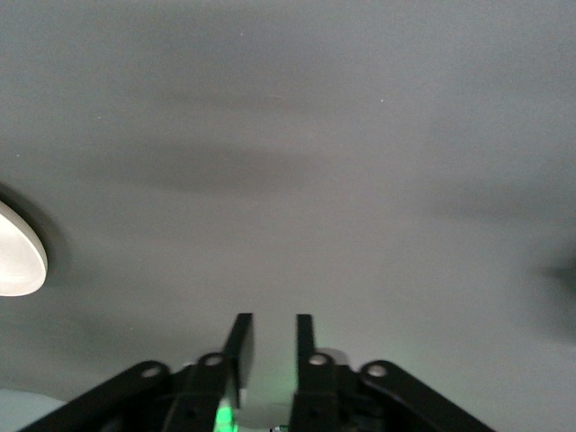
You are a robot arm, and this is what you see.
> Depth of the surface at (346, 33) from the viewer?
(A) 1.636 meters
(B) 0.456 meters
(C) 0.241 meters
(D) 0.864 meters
C
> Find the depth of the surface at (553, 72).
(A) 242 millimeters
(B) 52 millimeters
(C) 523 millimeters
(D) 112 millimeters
A
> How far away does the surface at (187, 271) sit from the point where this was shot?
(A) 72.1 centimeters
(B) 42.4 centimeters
B
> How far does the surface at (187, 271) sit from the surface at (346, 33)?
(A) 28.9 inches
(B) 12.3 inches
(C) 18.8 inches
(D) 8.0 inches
B
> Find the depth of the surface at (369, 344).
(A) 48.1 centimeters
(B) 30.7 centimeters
A
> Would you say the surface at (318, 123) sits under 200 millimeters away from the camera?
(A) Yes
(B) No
B
